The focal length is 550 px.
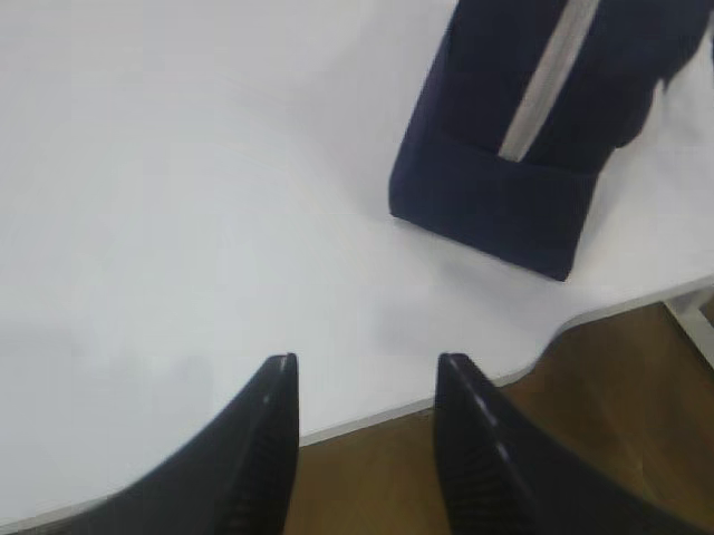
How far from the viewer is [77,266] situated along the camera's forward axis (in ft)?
1.357

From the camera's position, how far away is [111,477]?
324 millimetres

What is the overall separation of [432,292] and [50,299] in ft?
0.897

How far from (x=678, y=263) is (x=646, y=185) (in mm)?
74

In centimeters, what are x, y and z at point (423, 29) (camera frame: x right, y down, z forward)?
(6.9, -23.0, 57.9)

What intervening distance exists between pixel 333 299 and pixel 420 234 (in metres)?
0.086

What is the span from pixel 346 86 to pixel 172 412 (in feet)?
1.097

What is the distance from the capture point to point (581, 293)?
15.24 inches

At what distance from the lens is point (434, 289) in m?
0.393

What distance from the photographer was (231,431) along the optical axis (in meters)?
0.084

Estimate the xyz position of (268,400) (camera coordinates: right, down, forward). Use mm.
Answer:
(-15, 26, 93)

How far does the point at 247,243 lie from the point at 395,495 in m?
0.653

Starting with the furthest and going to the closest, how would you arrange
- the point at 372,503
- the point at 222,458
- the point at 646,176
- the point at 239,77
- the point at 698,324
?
the point at 698,324
the point at 372,503
the point at 239,77
the point at 646,176
the point at 222,458

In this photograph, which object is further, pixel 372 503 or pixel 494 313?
pixel 372 503

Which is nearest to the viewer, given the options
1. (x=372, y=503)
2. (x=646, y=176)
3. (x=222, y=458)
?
(x=222, y=458)

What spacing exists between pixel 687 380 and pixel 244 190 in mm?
984

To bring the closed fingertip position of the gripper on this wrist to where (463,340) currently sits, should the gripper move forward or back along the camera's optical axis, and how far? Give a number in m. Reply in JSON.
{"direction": "forward", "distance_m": 0.250}

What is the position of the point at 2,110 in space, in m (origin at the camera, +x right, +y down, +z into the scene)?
(-0.335, -0.131, 0.523)

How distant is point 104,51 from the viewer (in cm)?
57.6

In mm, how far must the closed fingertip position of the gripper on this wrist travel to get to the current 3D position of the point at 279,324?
267

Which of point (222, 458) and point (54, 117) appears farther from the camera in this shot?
point (54, 117)

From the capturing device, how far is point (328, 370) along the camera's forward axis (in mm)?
360

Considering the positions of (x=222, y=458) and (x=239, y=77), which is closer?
(x=222, y=458)

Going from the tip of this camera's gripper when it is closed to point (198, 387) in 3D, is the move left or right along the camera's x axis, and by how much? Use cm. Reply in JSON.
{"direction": "left", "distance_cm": 10.5}

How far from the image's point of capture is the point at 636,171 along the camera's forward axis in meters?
0.450

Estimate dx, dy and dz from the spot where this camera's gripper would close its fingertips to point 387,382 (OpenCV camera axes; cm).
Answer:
(1.7, 5.1, 23.4)

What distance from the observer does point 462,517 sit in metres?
0.098
